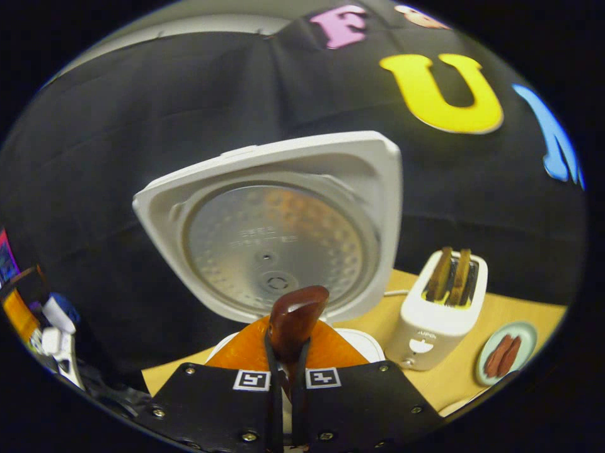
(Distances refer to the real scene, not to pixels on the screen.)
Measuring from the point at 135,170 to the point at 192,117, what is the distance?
33.5 cm

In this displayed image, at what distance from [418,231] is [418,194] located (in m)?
0.123

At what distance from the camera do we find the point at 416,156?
0.442m

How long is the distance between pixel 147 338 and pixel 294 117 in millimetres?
1223

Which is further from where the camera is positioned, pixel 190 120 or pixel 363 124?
pixel 190 120

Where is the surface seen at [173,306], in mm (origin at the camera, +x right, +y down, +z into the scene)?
(-559, 403, 687)

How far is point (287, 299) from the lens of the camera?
91 mm

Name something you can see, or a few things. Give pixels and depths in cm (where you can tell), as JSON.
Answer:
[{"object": "wooden spoon", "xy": [295, 317], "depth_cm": 8.7}, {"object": "lid", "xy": [270, 232]}, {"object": "wooden table", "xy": [446, 377]}, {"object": "pale green plate", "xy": [519, 333]}, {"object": "white toaster", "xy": [440, 321], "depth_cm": 19.1}]

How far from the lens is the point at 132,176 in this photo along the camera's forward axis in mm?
540

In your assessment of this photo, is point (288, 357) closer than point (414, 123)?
Yes

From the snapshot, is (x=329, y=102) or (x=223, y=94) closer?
(x=329, y=102)

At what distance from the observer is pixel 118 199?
0.523m

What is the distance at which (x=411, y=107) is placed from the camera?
15.23 inches

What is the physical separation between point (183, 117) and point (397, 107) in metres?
0.775

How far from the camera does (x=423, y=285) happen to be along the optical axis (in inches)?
10.36

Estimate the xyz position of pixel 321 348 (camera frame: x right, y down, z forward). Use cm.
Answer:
(1.2, 7.6, 9.2)

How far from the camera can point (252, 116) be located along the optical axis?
2.069 feet

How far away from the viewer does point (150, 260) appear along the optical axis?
63.1cm
